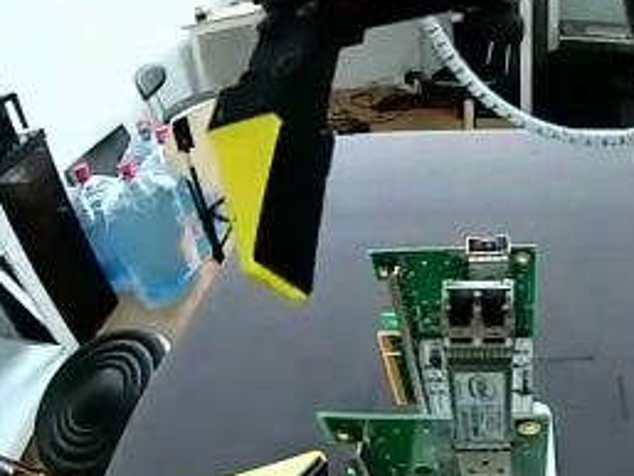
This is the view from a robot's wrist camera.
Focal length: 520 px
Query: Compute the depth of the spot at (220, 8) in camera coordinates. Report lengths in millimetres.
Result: 2804 millimetres
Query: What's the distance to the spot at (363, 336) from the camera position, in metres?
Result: 0.375 metres
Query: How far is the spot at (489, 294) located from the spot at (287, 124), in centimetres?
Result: 6.5 centimetres
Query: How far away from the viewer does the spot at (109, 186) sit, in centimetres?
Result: 183.6 centimetres
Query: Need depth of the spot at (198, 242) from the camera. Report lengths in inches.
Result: 75.8 inches
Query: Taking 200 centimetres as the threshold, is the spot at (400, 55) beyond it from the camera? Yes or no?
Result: Yes
